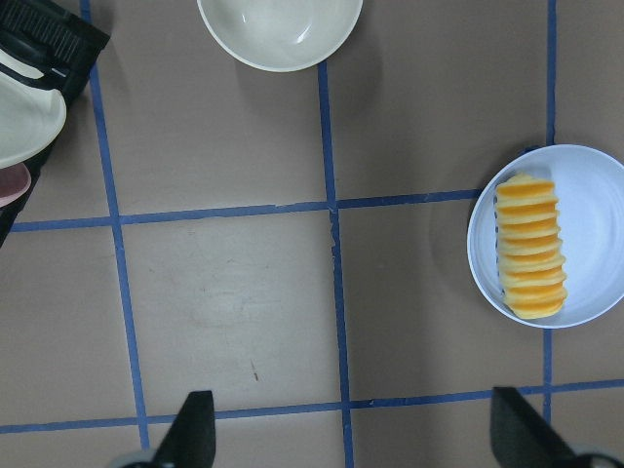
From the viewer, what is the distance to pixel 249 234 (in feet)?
1.642

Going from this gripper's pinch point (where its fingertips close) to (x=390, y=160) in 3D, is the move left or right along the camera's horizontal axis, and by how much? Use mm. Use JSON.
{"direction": "right", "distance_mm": 70}

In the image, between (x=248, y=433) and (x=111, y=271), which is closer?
(x=111, y=271)

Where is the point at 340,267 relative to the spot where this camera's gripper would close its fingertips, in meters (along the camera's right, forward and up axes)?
(0.017, 0.348, 0.022)

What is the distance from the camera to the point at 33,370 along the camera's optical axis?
0.520 metres

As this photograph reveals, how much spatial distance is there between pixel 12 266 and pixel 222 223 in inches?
9.42

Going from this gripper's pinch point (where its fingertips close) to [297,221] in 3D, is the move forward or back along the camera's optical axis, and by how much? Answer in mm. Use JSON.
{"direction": "forward", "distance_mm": 339}

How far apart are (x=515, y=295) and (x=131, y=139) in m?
0.442

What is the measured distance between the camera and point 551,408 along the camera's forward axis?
1.774ft

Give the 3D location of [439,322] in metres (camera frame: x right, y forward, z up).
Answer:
(0.144, 0.521, -0.100)

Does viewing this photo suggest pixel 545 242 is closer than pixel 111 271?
Yes

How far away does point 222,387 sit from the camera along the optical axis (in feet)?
1.732

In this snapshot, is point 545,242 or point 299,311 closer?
point 545,242

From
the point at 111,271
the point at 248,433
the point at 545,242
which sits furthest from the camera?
the point at 248,433

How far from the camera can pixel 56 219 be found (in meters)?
0.494

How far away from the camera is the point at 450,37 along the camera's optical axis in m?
0.472

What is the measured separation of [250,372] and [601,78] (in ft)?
1.656

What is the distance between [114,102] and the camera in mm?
475

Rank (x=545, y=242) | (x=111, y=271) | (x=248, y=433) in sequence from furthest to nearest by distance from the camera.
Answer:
(x=248, y=433) > (x=111, y=271) > (x=545, y=242)

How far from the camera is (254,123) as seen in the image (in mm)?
482

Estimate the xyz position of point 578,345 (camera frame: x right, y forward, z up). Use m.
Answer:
(0.310, 0.530, -0.129)

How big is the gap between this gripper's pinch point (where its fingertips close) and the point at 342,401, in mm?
398

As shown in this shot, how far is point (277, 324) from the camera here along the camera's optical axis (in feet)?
1.697

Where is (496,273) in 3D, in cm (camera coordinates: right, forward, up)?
(20.3, 50.5, -4.2)

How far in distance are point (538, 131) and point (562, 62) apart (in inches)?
2.90

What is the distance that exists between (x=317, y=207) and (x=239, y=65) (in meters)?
0.169

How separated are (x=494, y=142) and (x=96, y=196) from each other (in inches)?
17.18
